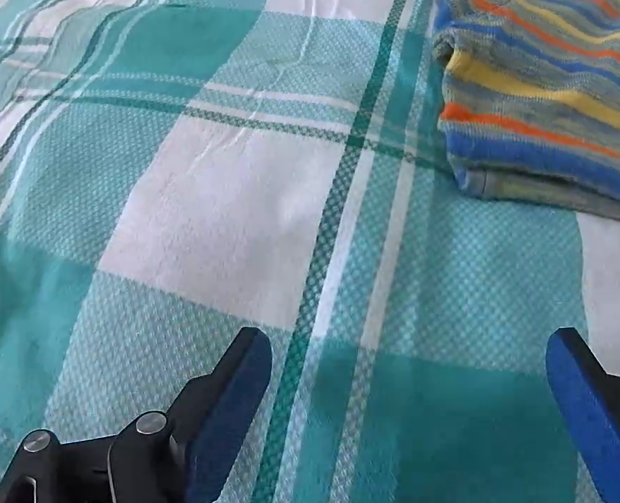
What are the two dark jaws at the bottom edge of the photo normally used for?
Gripping and picking up objects

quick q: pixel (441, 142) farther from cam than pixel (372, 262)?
yes

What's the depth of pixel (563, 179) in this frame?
14.8 centimeters

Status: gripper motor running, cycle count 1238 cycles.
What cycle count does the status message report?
The reported cycle count is 1238 cycles.

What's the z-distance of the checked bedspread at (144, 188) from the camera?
16.0 centimeters

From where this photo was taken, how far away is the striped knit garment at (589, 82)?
16.0 centimeters

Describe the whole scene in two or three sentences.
A teal and white checked cloth fills most of the view, with a few wrinkles toward the top left. A piece of knitted fabric with blue, orange, yellow and grey stripes lies at the upper right. Two black and blue gripper fingers reach in from the bottom left and right.

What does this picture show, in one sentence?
It shows a gripper above a teal and white checked cloth with a striped knitted item lying on it.

